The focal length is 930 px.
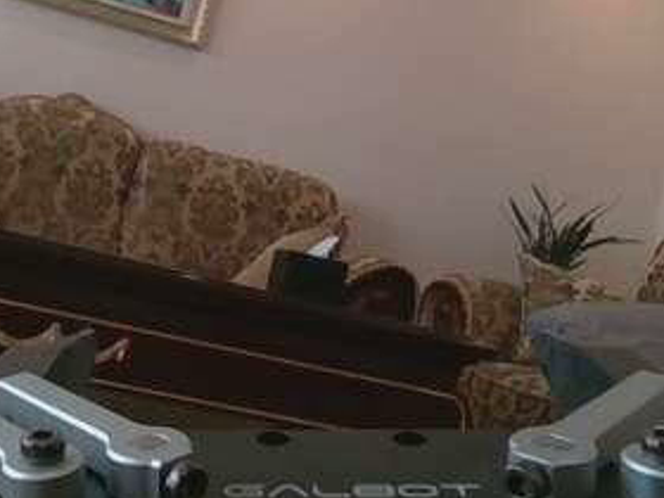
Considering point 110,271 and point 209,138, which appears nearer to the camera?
point 110,271

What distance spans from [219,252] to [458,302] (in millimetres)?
972

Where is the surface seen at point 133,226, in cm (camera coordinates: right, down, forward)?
(-68.6, -8.0, 319.1)

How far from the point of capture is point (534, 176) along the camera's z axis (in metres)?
4.039

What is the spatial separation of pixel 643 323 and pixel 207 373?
1223 mm

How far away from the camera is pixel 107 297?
1.458 m

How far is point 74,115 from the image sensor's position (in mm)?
3210

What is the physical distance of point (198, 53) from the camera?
11.746 ft

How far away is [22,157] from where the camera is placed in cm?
309.1

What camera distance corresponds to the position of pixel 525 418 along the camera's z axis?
213.9cm

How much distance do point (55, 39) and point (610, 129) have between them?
7.919 feet

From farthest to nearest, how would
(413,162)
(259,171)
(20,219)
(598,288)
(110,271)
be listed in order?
(413,162), (259,171), (20,219), (598,288), (110,271)

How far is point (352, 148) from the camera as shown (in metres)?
3.782

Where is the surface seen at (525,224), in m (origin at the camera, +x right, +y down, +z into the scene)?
(0.767, -0.107, 3.782)

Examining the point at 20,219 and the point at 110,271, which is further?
the point at 20,219

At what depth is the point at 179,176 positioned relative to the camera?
10.658 ft

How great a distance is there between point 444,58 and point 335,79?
498mm

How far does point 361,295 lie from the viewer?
2722 millimetres

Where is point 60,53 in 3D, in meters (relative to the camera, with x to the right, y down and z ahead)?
(-1.033, -0.742, 3.415)

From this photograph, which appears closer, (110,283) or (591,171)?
(110,283)

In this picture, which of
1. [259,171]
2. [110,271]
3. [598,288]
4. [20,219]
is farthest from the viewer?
[259,171]

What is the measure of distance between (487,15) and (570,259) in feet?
3.641

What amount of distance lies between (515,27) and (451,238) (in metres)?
0.969
